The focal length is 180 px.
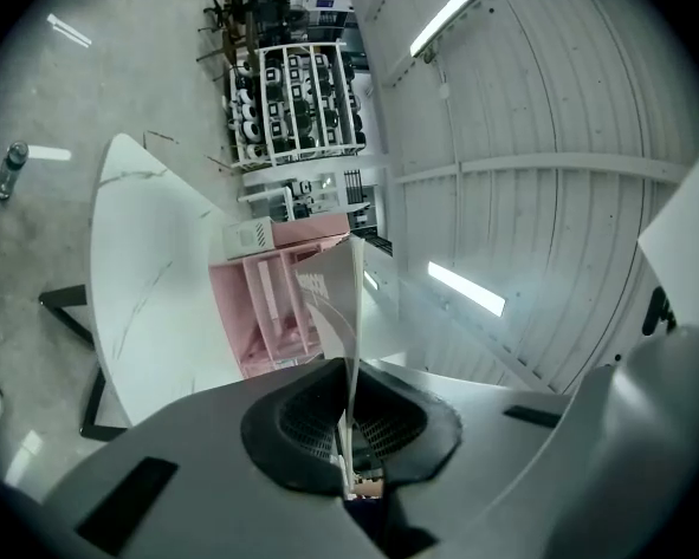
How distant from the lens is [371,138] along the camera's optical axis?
2753mm

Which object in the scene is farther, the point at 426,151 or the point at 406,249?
the point at 406,249

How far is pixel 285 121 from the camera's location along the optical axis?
204.1cm

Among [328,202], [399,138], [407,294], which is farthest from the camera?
[328,202]

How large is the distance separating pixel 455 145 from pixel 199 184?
2849mm

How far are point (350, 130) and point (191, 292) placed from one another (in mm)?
3019

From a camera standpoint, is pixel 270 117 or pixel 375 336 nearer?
pixel 270 117

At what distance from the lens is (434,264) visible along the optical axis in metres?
2.251

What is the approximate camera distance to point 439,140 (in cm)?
192.2

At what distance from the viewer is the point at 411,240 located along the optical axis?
11.186 feet

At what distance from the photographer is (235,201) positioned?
2101 millimetres

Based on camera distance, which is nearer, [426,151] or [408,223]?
[426,151]

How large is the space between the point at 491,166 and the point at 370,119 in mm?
2545

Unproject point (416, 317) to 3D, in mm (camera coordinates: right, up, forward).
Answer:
(1476, -837, 3765)

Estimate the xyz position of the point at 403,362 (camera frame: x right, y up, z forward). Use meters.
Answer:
(1.161, -1.773, 3.567)

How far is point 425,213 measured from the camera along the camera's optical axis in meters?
2.769

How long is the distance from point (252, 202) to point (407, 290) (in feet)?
11.673

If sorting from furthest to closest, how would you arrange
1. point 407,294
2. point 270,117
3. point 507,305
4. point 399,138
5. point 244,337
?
point 407,294 > point 399,138 > point 270,117 > point 507,305 > point 244,337

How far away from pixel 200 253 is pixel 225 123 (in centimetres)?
286.5

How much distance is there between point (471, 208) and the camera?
186.4 cm

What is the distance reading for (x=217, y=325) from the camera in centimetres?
30.2

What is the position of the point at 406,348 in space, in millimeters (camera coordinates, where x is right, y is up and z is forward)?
(1198, -1455, 3581)

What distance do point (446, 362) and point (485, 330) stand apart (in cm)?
125.6
